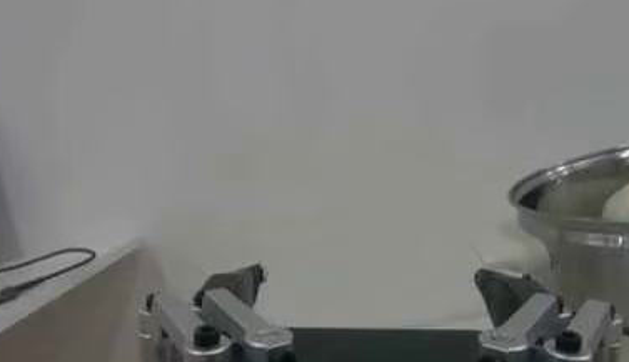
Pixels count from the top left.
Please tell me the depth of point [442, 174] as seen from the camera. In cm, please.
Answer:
It's about 73.5 cm away.
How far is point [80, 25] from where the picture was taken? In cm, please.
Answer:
I'd say 80.5 cm.
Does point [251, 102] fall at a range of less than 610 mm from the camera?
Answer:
Nope
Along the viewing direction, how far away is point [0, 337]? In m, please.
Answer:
Roughly 0.879 m from the viewpoint.
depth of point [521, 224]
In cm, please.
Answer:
Point [521, 224] sits about 40.5 cm away.
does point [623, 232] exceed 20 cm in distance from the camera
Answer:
Yep
